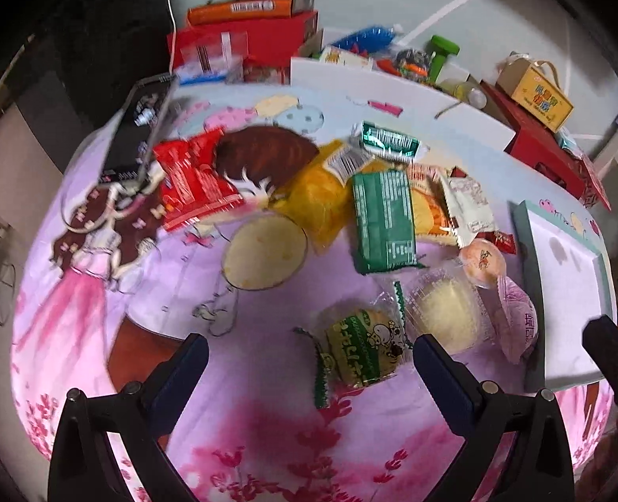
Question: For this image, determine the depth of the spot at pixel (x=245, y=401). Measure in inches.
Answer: about 5.3 inches

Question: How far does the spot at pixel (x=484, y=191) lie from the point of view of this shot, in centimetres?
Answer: about 23.9 centimetres

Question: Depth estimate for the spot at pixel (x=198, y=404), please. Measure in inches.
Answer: about 5.1 inches

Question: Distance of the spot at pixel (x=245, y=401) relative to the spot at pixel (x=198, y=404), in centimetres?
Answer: about 3.5 centimetres

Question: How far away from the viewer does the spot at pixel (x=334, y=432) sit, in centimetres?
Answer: about 12.8 centimetres

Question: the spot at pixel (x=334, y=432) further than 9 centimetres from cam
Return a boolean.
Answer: true

